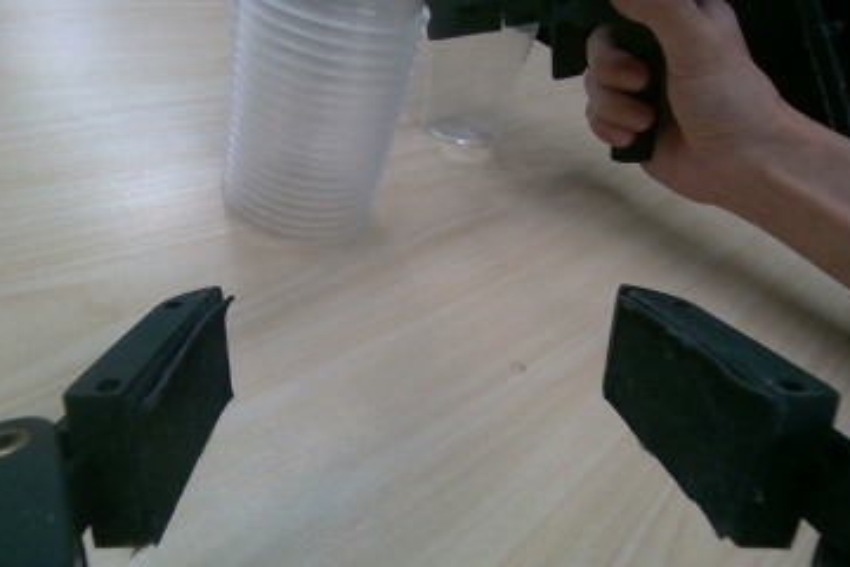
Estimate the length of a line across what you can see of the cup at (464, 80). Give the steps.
Actual size: about 4.5 cm
Edge pixels: (428, 75), (508, 86)
Apparent size = sqrt((508 - 428)^2 + (86 - 75)^2) = 81 px
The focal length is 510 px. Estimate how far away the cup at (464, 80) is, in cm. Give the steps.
Depth = focal length * actual size / apparent size = 510 * 4.5 / 81 = 28.3 cm
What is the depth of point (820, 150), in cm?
23.6
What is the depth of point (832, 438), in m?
0.06
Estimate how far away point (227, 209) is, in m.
0.23
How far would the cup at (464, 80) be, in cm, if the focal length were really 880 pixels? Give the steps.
Depth = focal length * actual size / apparent size = 880 * 4.5 / 81 = 48.9 cm
